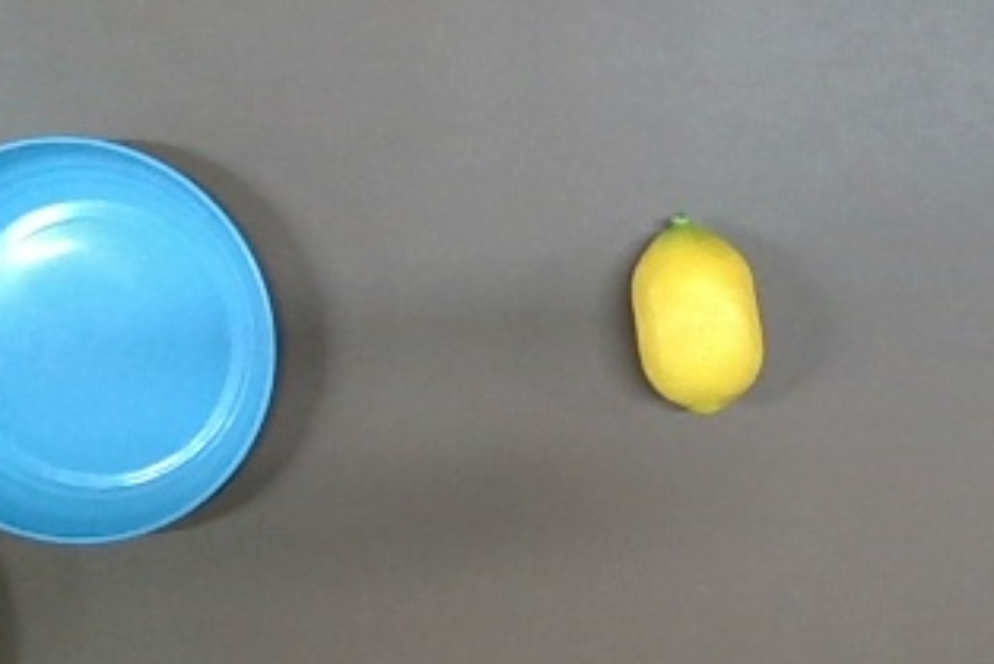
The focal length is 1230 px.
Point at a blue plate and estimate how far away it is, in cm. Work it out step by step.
Location: (71, 341)
Endpoints: (69, 138), (69, 541)
Apparent size = 541 - 138 = 403 px
Actual size: about 19.6 cm
Depth = focal length * actual size / apparent size = 1230 * 19.6 / 403 = 59.8 cm
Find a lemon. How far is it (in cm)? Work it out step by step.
Location: (690, 277)
Endpoints: (682, 216), (710, 411)
Apparent size = sqrt((710 - 682)^2 + (411 - 216)^2) = 197 px
Actual size: about 9.3 cm
Depth = focal length * actual size / apparent size = 1230 * 9.3 / 197 = 58.1 cm
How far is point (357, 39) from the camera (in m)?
0.599
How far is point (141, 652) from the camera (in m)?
0.631
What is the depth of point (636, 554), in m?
0.627
